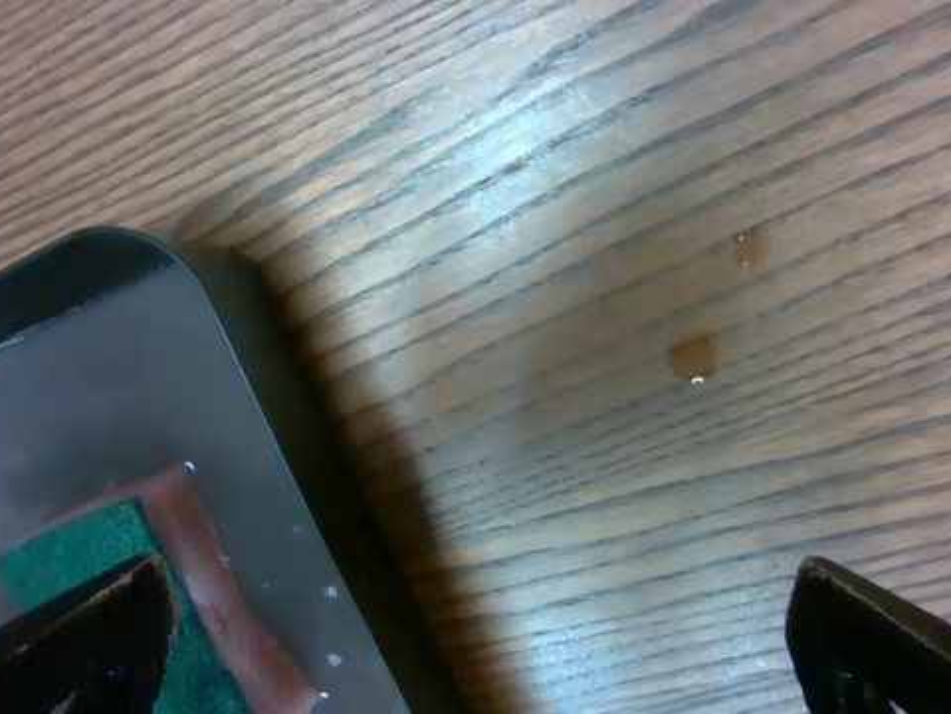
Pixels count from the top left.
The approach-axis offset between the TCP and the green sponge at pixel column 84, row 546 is 9.1cm.
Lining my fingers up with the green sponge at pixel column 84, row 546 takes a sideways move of 13.0cm left.
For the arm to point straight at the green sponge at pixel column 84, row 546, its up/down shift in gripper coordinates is 7.3cm down.
